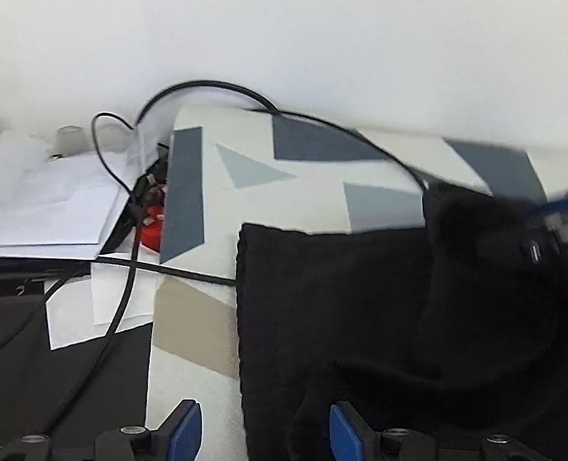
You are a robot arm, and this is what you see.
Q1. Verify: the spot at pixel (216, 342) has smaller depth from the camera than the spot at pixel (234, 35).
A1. yes

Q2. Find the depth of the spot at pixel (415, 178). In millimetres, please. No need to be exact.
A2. 383

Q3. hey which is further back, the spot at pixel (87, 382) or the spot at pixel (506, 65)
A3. spot at pixel (506, 65)

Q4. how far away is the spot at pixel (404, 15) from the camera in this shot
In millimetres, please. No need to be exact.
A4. 399

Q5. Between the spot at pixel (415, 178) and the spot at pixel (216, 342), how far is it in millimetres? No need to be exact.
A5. 235

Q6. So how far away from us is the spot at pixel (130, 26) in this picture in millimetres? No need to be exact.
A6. 371

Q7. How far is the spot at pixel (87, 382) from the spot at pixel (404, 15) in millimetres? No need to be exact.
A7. 403

